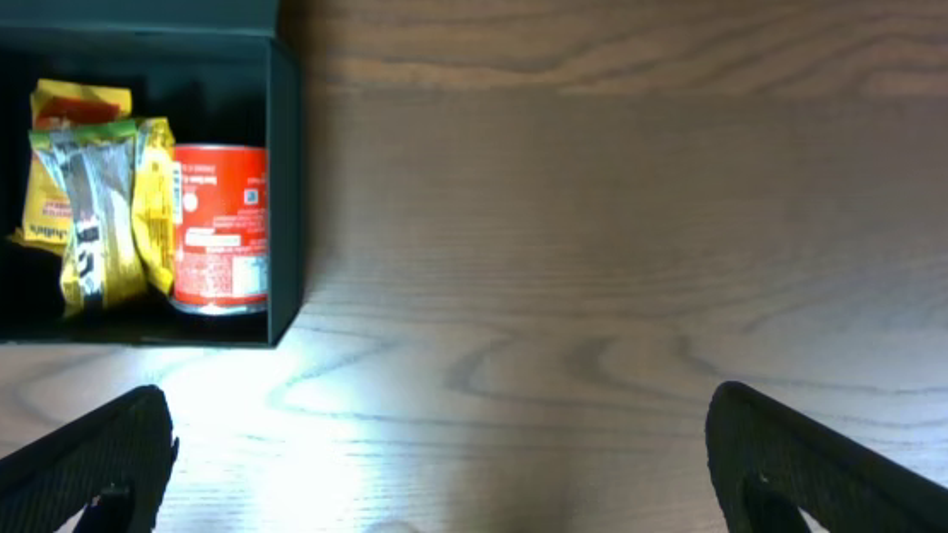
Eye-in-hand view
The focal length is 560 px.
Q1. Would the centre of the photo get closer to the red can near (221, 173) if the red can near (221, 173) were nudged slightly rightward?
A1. yes

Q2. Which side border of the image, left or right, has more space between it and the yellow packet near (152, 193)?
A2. right

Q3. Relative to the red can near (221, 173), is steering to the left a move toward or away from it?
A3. toward

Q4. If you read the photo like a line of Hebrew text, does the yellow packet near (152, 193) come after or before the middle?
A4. after

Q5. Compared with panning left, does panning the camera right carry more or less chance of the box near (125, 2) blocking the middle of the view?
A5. less

